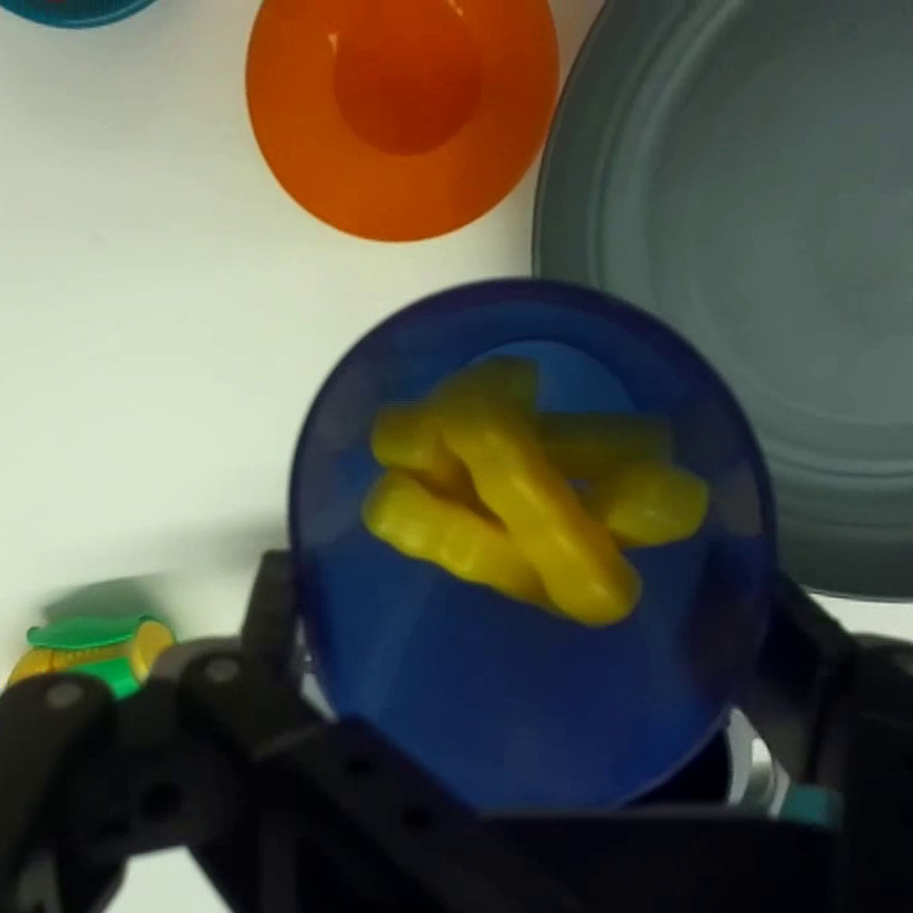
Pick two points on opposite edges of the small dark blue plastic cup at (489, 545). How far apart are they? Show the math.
Physical size ≈ 7.2 cm
Opposite edges: (294, 552), (772, 537)
Size in the image = sqrt((772 - 294)^2 + (552 - 537)^2) = 478 px
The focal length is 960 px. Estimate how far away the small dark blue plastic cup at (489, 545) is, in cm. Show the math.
Distance from the camera = focal length * physical size / size in the image = 960 * 7.2 / 478 = 14.5 cm
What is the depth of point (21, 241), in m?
0.346
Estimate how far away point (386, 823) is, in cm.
8.5
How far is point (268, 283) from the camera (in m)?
0.343
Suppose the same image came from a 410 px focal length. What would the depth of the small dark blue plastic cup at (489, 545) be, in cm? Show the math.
Distance from the camera = focal length * physical size / size in the image = 410 * 7.2 / 478 = 6.2 cm
